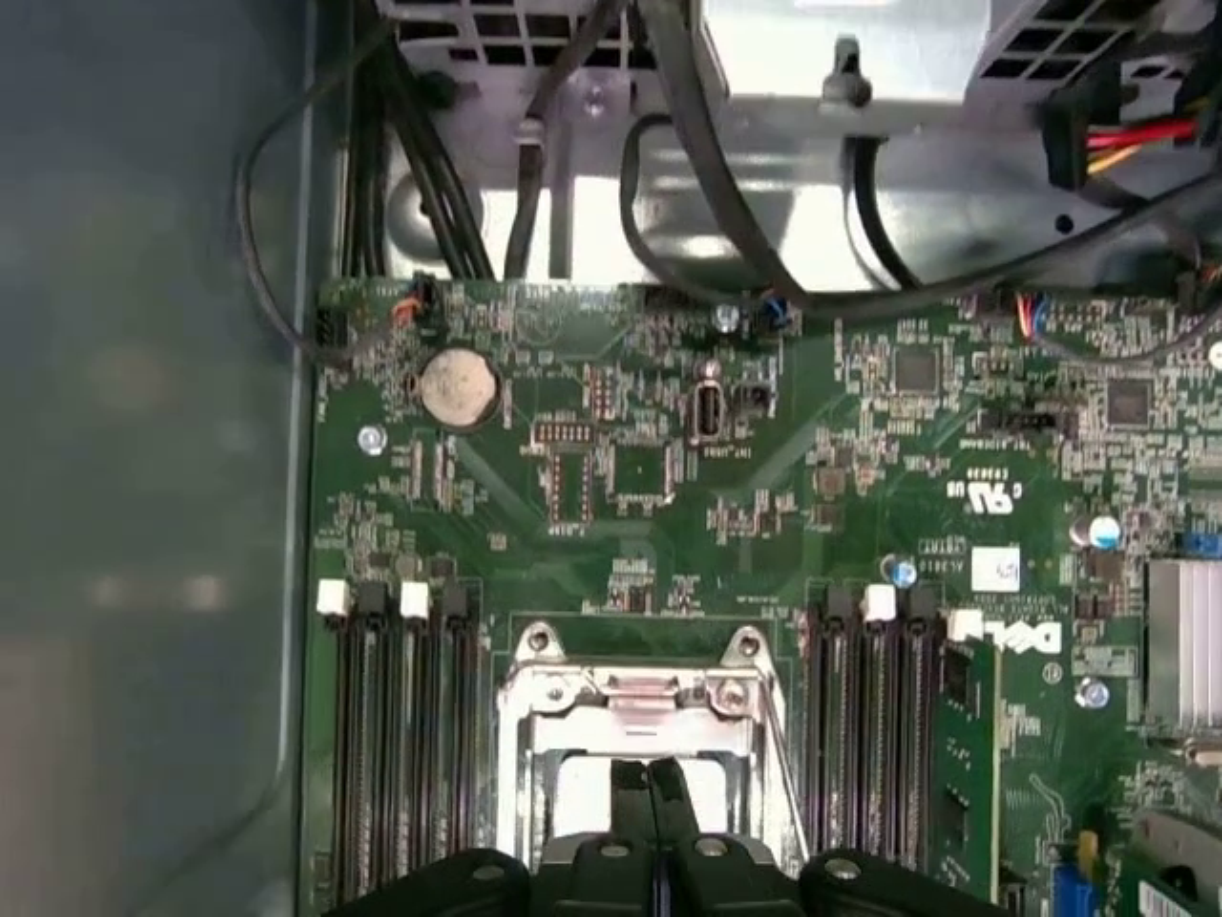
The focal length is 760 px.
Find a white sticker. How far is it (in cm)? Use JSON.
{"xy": [995, 564], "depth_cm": 20.2}
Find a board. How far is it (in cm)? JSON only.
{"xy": [566, 476], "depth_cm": 20.3}
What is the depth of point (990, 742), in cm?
16.9
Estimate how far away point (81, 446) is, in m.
0.119
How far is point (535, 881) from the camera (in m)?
0.101
